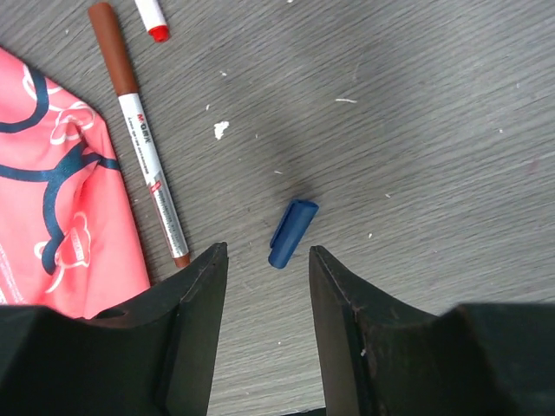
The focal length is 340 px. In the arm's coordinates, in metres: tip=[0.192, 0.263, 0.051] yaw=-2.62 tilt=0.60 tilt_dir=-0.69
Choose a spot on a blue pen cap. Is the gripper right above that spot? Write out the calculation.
Blue pen cap: pixel (301, 211)
Where the gripper would land: (283, 226)
Offset right in the picture ~ 0.009 m
Offset up in the picture ~ 0.010 m
Picture right, in the arm's axes = (cos(yaw), sin(yaw)) = (cos(-2.62), sin(-2.62)) = (-0.867, -0.498)
Picture up, in the arm's axes = (-sin(yaw), cos(yaw)) = (0.498, -0.867)
Move = offset right * picture right + offset up * picture up = 0.009 * (-0.867, -0.498) + 0.010 * (0.498, -0.867) = (-0.003, -0.013) m
Goal = tip + move = (0.192, 0.263) + (-0.003, -0.013) = (0.189, 0.250) m
Distance to move = sqrt((-0.003)**2 + (-0.013)**2) = 0.013 m
Lined up (within 0.02 m)? 0.013 < 0.02, so yes
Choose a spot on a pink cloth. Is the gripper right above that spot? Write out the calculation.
Pink cloth: pixel (72, 259)
Where the gripper would land: (283, 226)
Offset right in the picture ~ -0.123 m
Offset up in the picture ~ -0.025 m
Picture right, in the arm's axes = (cos(yaw), sin(yaw)) = (cos(-2.62), sin(-2.62)) = (-0.867, -0.498)
Picture up, in the arm's axes = (-sin(yaw), cos(yaw)) = (0.498, -0.867)
Move = offset right * picture right + offset up * picture up = -0.123 * (-0.867, -0.498) + (-0.025) * (0.498, -0.867) = (0.094, 0.083) m
Goal = tip + move = (0.192, 0.263) + (0.094, 0.083) = (0.286, 0.346) m
Distance to move = sqrt(0.094**2 + 0.083**2) = 0.125 m
Lined up (within 0.02 m)? 0.125 >= 0.02, so no
